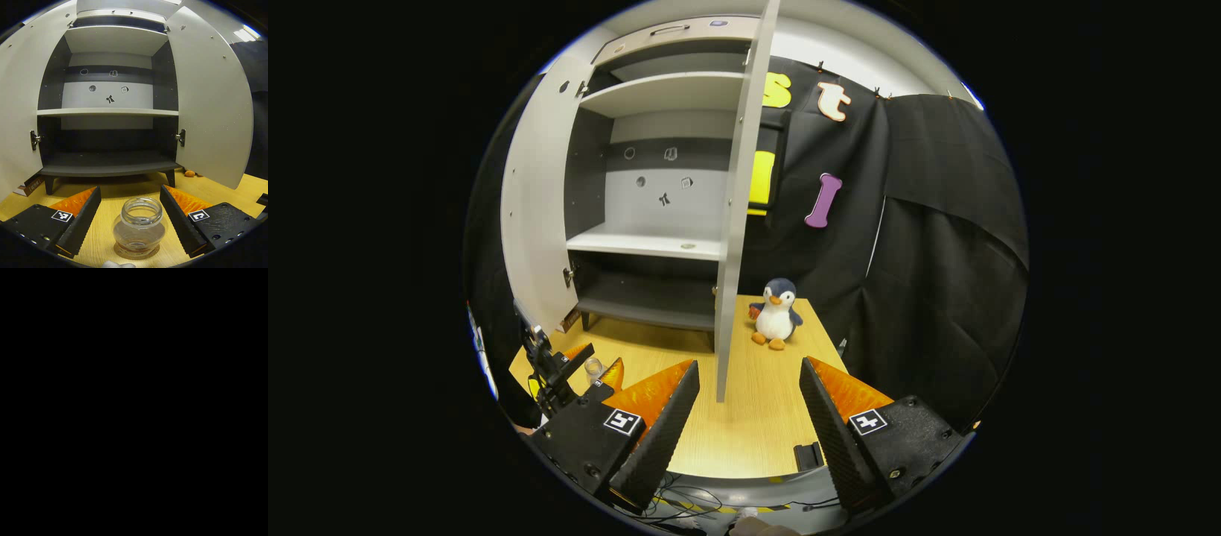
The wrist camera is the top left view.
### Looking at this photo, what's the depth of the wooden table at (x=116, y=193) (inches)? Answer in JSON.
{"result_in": 15.4}

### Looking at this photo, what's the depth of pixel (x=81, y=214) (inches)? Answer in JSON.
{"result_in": 3.0}

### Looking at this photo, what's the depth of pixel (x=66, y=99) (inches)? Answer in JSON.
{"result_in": 19.9}

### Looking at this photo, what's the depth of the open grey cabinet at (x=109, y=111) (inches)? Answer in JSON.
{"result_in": 12.4}

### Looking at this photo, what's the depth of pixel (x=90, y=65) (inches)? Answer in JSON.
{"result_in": 19.9}

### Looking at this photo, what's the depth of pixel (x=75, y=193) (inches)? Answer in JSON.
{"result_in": 14.0}

